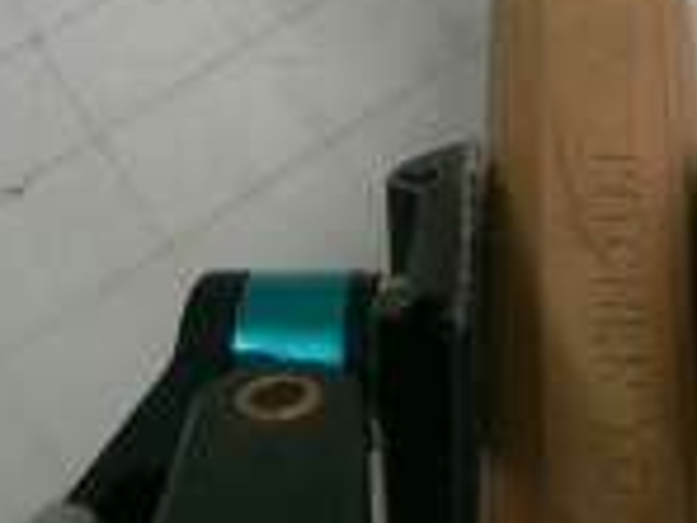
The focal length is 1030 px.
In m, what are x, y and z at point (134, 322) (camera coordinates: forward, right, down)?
(0.127, -0.025, 0.007)

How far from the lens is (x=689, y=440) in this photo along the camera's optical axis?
0.079m

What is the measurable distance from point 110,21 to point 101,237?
33 millimetres

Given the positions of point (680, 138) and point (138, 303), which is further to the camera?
point (138, 303)

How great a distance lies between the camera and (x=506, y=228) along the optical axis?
8.6 centimetres

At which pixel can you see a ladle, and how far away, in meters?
(605, 101), 0.085 meters

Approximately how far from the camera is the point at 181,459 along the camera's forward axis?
0.064 metres

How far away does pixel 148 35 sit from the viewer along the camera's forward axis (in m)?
0.142

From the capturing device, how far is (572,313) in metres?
0.081

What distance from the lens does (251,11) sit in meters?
0.141

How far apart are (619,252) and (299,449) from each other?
3.3 cm

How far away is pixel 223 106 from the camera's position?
0.136 metres

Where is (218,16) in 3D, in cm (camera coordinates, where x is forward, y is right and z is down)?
(14.2, -1.7, -3.4)

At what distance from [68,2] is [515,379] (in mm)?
95

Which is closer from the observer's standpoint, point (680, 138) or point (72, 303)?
point (680, 138)

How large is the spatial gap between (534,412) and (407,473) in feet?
0.047

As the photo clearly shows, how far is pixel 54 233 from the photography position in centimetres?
13.3
